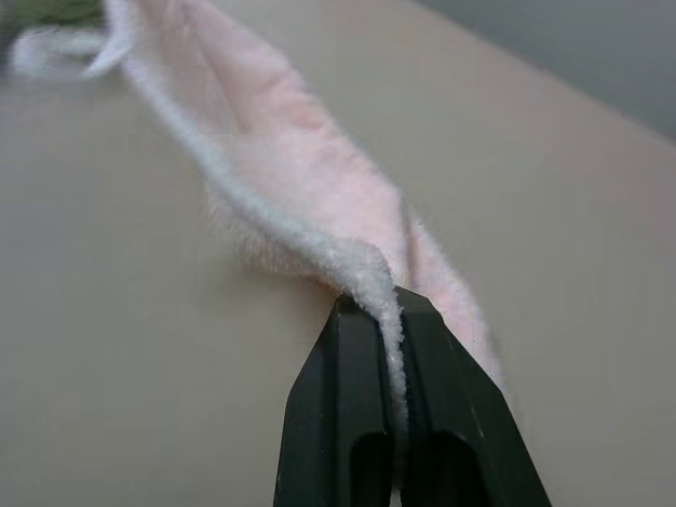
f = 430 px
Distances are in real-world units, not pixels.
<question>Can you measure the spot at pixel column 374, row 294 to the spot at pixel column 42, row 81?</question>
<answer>approx 0.365 meters</answer>
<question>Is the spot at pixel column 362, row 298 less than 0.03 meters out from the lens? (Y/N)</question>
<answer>N.</answer>
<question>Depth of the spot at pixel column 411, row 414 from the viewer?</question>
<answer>That's 0.063 meters.</answer>
